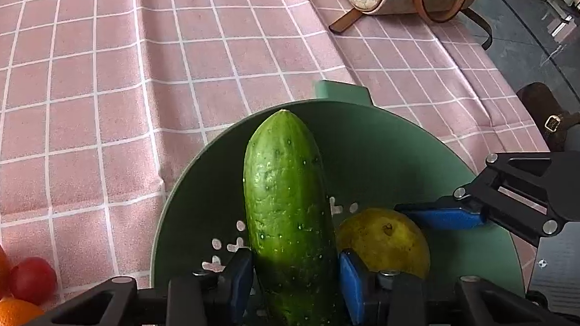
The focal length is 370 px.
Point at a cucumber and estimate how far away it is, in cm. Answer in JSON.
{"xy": [290, 230], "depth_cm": 13.8}
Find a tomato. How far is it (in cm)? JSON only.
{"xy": [33, 281], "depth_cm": 14.6}
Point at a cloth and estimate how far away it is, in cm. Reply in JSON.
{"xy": [75, 62], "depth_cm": 23.7}
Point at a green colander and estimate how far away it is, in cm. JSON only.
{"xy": [377, 146], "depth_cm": 20.7}
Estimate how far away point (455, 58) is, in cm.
40.7
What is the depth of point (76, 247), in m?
0.180
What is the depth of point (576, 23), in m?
2.459
